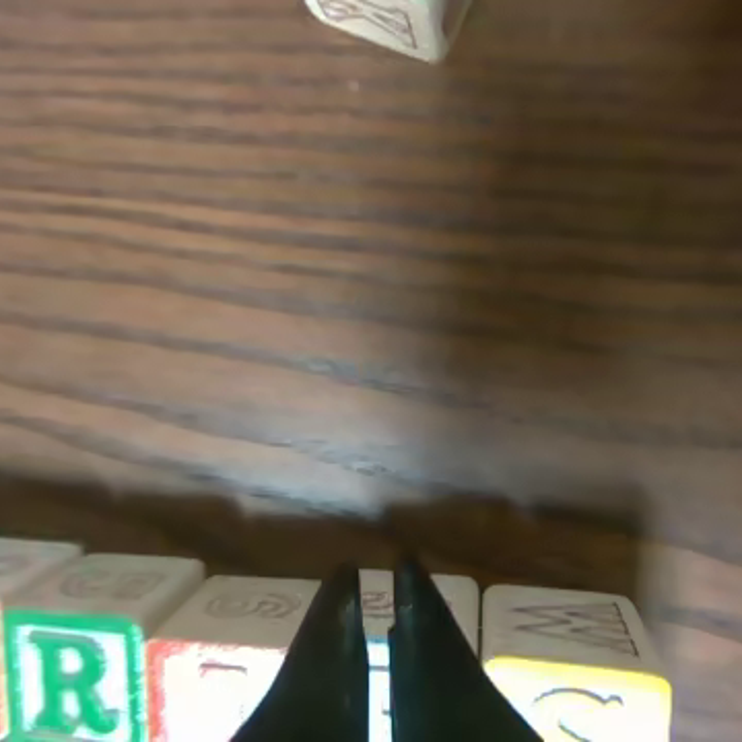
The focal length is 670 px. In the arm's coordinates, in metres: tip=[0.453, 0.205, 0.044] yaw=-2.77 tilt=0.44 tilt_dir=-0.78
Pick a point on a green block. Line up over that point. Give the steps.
Green block: pixel (77, 679)
Going straight down, the gripper lands at: (399, 526)
Offset right in the image ≈ -0.057 m
Offset up in the image ≈ -0.025 m
Image right, in the arm's axes = (cos(yaw), sin(yaw)) = (cos(-2.77), sin(-2.77)) = (-0.932, -0.363)
Image up, in the arm's axes = (-sin(yaw), cos(yaw)) = (0.363, -0.932)
Move = offset right × image right + offset up × image up = -0.057 × (-0.932, -0.363) + (-0.025) × (0.363, -0.932) = (0.044, 0.044) m
Goal = tip + move = (0.453, 0.205) + (0.044, 0.044) = (0.497, 0.249) m
Distance to move = √(0.044² + 0.044²) = 0.062 m
Already lined up (within 0.02 m)? 0.062 ≥ 0.02, so no
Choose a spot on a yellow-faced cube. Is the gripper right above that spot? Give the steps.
Yellow-faced cube: pixel (571, 662)
Going straight down, the gripper lands at: (399, 526)
Offset right in the image ≈ 0.033 m
Offset up in the image ≈ -0.015 m
Image right, in the arm's axes = (cos(yaw), sin(yaw)) = (cos(-2.77), sin(-2.77)) = (-0.932, -0.363)
Image up, in the arm's axes = (-sin(yaw), cos(yaw)) = (0.363, -0.932)
Move = offset right × image right + offset up × image up = 0.033 × (-0.932, -0.363) + (-0.015) × (0.363, -0.932) = (-0.036, 0.002) m
Goal = tip + move = (0.453, 0.205) + (-0.036, 0.002) = (0.417, 0.207) m
Distance to move = √((-0.036)² + 0.002²) = 0.036 m
Lined up (within 0.02 m)? 0.036 ≥ 0.02, so no
